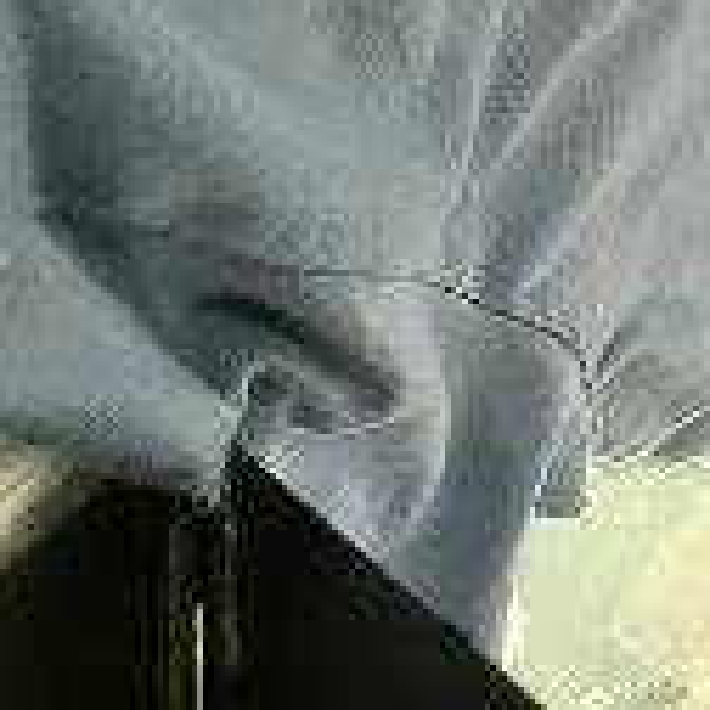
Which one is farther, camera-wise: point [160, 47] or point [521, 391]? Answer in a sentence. Depth comparison of point [160, 47] and point [521, 391]: the farther is point [521, 391].
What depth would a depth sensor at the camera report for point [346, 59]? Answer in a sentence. As far as I can tell, point [346, 59] is 17.2 centimeters from the camera.
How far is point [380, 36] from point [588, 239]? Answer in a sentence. The distance from point [380, 36] to point [588, 239] is 8.9 centimeters.
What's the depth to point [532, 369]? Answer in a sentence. The camera sees point [532, 369] at a depth of 24.5 centimeters.
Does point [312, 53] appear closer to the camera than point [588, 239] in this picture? Yep.
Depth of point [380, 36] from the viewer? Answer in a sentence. The distance between the lens and point [380, 36] is 17.5 centimeters.
